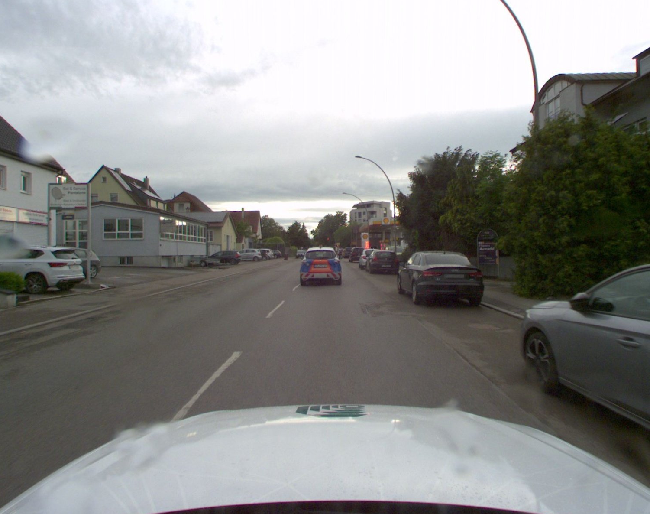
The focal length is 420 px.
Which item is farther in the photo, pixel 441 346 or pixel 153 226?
pixel 153 226

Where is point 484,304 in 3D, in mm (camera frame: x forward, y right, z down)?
(10922, 4133, 1213)

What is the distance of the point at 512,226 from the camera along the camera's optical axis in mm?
13146

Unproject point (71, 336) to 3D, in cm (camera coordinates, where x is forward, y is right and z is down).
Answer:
(794, -477, 147)

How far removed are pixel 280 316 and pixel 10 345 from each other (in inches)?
193

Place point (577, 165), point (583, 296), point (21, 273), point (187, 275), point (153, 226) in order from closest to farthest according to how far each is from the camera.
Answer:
point (583, 296)
point (577, 165)
point (21, 273)
point (187, 275)
point (153, 226)

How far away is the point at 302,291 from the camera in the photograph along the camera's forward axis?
1484cm

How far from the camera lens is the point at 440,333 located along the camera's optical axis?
7.21 metres

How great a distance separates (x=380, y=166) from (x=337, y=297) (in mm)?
28367

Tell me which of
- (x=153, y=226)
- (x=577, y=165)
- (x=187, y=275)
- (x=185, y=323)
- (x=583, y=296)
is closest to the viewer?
(x=583, y=296)

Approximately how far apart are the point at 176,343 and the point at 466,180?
18.5 metres

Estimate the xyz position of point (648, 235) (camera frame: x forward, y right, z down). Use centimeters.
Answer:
(968, 745, -50)

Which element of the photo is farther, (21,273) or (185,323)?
(21,273)

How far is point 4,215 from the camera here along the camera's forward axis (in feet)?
79.3

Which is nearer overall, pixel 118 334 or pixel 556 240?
pixel 118 334

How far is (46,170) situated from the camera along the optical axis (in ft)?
91.5

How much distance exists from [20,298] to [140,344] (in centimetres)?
762

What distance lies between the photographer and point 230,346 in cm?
664

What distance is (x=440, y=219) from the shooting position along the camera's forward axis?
860 inches

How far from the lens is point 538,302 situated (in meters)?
4.64

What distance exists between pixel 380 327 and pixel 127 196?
5342 cm

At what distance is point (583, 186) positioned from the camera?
10726mm

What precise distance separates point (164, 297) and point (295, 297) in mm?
5063
